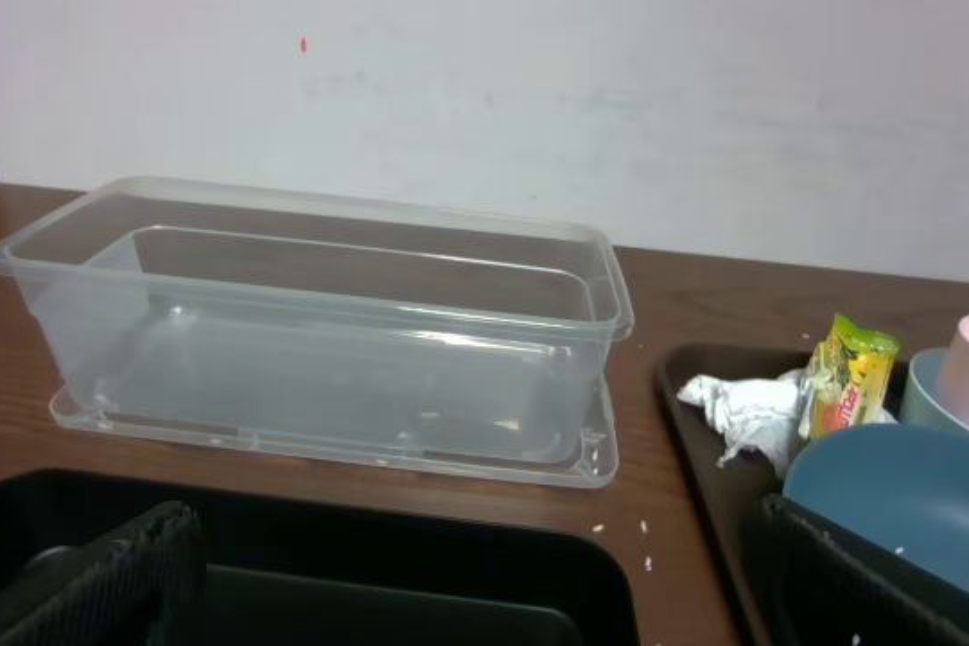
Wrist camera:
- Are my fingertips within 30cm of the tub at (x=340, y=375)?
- Yes
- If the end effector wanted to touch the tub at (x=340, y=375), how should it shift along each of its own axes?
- 6.8cm left, 8.8cm down, 19.5cm forward
